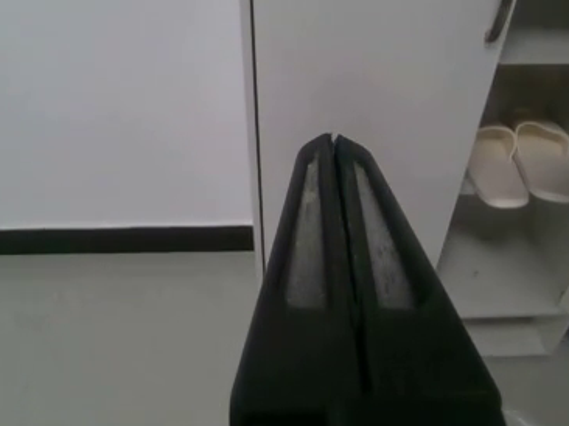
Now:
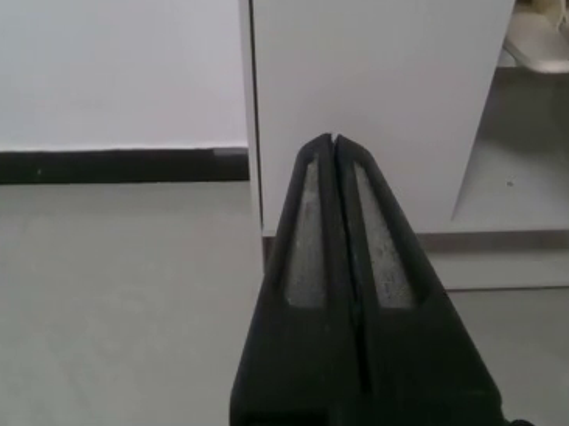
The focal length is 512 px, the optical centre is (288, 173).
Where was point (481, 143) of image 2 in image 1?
[453, 230]
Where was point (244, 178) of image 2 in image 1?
[250, 247]
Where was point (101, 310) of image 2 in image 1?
[129, 376]
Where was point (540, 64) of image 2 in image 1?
[491, 199]
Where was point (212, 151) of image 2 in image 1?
[219, 228]
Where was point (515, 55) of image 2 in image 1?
[473, 185]
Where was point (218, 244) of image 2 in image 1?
[227, 314]
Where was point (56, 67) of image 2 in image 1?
[89, 165]
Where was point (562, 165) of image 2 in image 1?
[521, 252]
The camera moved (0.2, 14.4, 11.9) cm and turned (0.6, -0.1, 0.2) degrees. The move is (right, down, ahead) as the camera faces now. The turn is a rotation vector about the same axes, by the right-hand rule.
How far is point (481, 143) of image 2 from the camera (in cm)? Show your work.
Match in image 1: (453, 230)
Lens distortion: small
Without the rotation = (453, 230) rotated by (-0.6, 0.1, -0.2) degrees = (454, 235)
Parallax in y = 235 - 143 = 92 px
Pixels from centre = 235 - 173 = 62 px
Depth = (focal length * move down - pixels from centre * move ahead) / parallax = (512 * 14.4 - 62 * 11.9) / 92 = (7372.8 - 737.8) / 92 = 6635 / 92 = 72.1 cm
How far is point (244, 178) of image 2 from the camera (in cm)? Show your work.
Match in image 1: (250, 247)
Lens distortion: small
Without the rotation = (250, 247) rotated by (-0.6, 0.1, -0.2) degrees = (251, 253)
Parallax in y = 253 - 178 = 75 px
Pixels from centre = 253 - 173 = 80 px
Depth = (focal length * move down - pixels from centre * move ahead) / parallax = (512 * 14.4 - 80 * 11.9) / 75 = (7372.8 - 952) / 75 = 6420.8 / 75 = 85.6 cm
